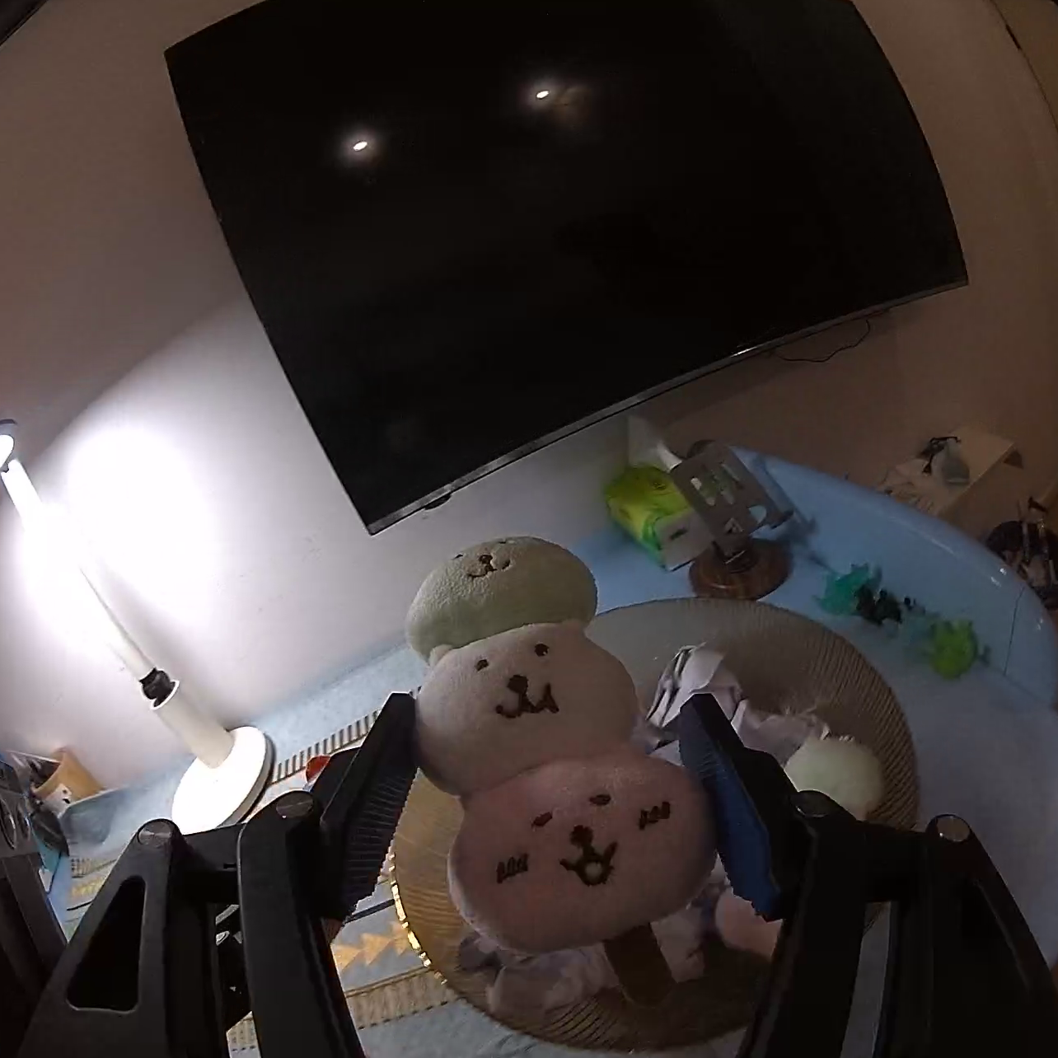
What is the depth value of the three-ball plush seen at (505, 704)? 10.2 cm
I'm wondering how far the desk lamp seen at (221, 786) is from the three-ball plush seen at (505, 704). 49.5 cm
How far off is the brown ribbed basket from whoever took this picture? 26.2 cm
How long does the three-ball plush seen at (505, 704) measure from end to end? 4.9 cm
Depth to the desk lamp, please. 41.6 cm
